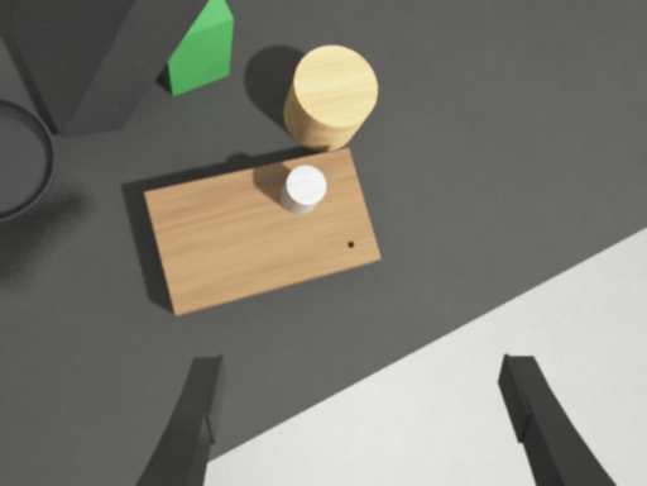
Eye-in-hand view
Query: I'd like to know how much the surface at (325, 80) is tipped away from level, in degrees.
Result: 0 deg
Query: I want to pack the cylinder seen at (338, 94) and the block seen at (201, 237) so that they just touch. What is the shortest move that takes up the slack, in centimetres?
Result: 0.9 centimeters
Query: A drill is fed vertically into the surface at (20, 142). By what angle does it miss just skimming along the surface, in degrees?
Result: 90 deg
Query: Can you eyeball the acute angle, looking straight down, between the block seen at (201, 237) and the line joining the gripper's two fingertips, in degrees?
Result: 16 deg
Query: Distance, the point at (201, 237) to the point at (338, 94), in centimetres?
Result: 13.4 centimeters
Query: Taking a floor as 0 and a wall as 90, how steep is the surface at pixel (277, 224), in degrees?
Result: 0 deg
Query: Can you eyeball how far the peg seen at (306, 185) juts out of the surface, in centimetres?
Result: 3.4 centimeters
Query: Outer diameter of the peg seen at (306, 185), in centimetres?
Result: 2.5 centimeters
